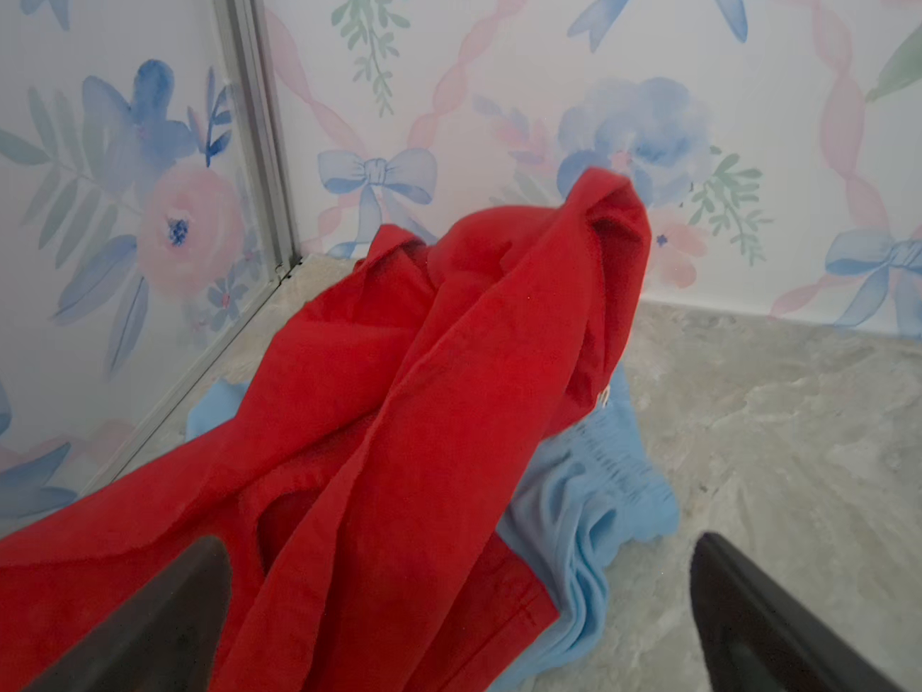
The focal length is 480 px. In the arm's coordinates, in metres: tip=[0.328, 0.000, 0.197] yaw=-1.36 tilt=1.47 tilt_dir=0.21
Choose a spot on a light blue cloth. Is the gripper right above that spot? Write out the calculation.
Light blue cloth: at (586, 514)
Where the gripper would land: below the picture
Gap right in the picture: about 0.079 m
Gap up in the picture: about 0.115 m
Picture right, in the arm's axes = (cos(yaw), sin(yaw)) = (cos(-1.36), sin(-1.36)) = (0.209, -0.978)
Picture up, in the arm's axes = (-sin(yaw), cos(yaw)) = (0.978, 0.209)
Move = gap right * picture right + gap up * picture up = 0.079 * (0.209, -0.978) + 0.115 * (0.978, 0.209) = (0.129, -0.053) m
Target = tip + move = (0.328, 0.000) + (0.129, -0.053) = (0.457, -0.053) m
Length of the move = sqrt(0.129^2 + (-0.053)^2) = 0.139 m
Lined up (within 0.02 m)? 0.139 >= 0.02, so no
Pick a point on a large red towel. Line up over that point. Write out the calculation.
Large red towel: at (379, 440)
Where the gripper would land: below the picture
Gap right in the picture: about -0.035 m
Gap up in the picture: about 0.100 m
Picture right, in the arm's axes = (cos(yaw), sin(yaw)) = (cos(-1.36), sin(-1.36)) = (0.209, -0.978)
Picture up, in the arm's axes = (-sin(yaw), cos(yaw)) = (0.978, 0.209)
Move = gap right * picture right + gap up * picture up = -0.035 * (0.209, -0.978) + 0.100 * (0.978, 0.209) = (0.090, 0.055) m
Target = tip + move = (0.328, 0.000) + (0.090, 0.055) = (0.418, 0.055) m
Length of the move = sqrt(0.090^2 + 0.055^2) = 0.105 m
Lined up to begin with (within 0.02 m)? 0.105 >= 0.02, so no
